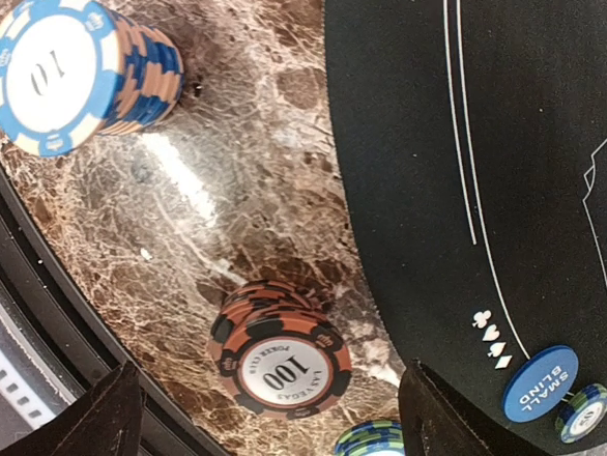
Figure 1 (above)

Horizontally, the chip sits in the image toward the left.
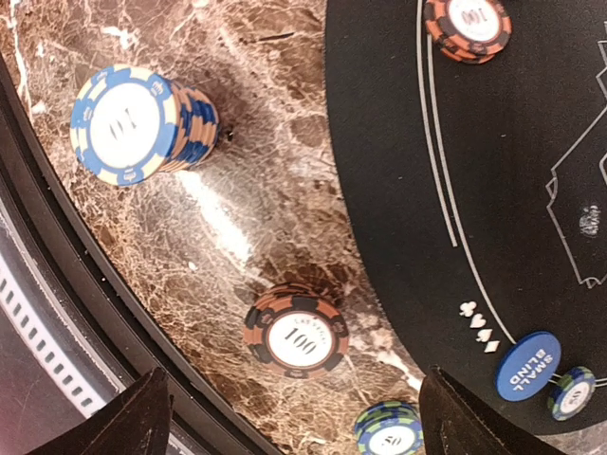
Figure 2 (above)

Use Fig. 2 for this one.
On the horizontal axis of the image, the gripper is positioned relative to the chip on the right.
